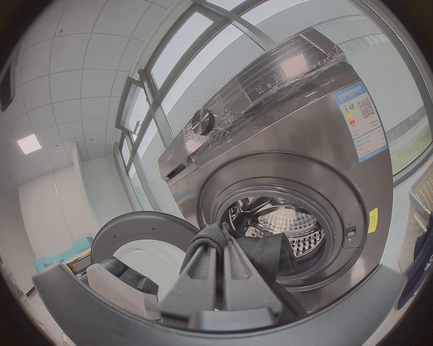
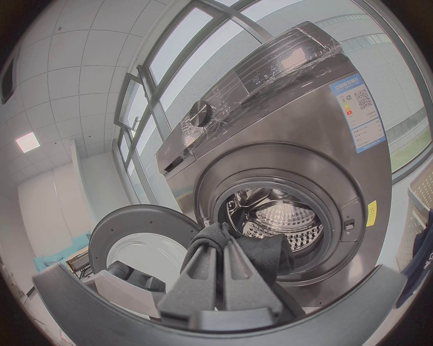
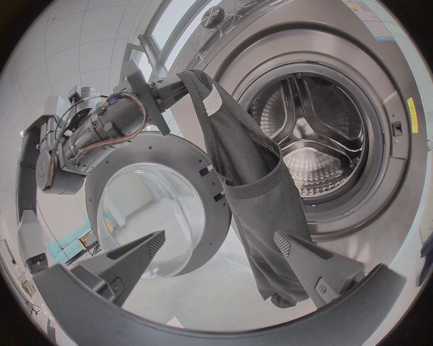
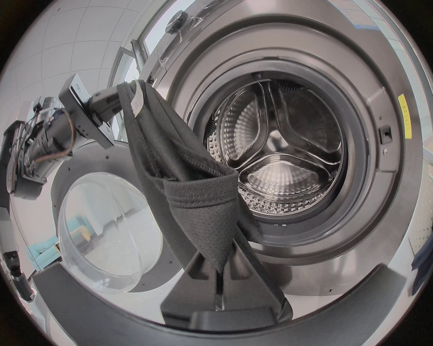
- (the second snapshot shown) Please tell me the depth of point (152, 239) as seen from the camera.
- 294 mm
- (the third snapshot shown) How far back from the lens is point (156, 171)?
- 269 mm
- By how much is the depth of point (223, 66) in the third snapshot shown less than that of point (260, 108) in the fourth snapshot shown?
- 195 mm
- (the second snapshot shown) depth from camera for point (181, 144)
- 305 mm
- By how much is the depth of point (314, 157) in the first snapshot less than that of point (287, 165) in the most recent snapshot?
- 254 mm
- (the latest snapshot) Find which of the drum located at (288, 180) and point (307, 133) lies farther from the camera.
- the drum located at (288, 180)
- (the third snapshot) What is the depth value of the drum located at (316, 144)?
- 359 mm
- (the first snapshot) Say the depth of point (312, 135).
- 142 mm
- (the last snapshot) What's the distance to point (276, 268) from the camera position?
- 216 mm
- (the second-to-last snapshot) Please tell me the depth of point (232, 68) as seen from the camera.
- 183 mm
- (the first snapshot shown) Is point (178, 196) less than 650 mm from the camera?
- yes
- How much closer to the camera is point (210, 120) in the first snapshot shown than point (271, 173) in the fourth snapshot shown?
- 230 mm
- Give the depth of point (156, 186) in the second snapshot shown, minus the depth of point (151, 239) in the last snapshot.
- 1902 mm
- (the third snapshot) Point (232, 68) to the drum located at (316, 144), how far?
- 403 mm
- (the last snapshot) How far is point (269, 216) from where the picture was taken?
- 265 mm
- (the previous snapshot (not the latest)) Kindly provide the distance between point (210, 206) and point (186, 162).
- 127 mm
